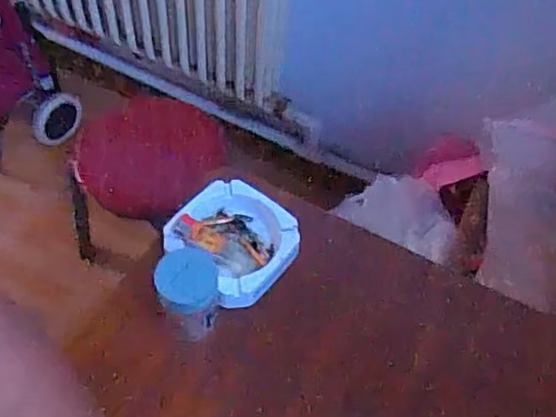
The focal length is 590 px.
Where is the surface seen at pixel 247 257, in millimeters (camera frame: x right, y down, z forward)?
(-28, 46, 550)

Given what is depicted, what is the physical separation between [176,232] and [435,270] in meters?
0.246

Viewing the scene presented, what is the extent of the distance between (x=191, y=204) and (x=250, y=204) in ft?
0.186

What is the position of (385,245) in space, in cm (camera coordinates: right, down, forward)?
(10.6, 3.7, 58.2)

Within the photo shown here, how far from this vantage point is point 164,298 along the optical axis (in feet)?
1.493

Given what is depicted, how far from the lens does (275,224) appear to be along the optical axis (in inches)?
21.98

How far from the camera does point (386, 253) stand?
0.575m

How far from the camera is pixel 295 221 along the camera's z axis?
0.555 metres

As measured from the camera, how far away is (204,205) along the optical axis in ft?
1.868

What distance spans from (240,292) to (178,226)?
0.273ft

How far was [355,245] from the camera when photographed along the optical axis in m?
0.578

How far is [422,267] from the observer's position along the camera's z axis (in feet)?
1.850

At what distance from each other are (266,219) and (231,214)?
0.119ft

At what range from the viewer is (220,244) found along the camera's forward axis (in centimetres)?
54.4

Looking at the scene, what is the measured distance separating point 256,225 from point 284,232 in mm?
30

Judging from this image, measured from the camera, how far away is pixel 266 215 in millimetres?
562

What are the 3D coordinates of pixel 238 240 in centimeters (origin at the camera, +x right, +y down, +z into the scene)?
(-3.7, 3.0, 55.8)
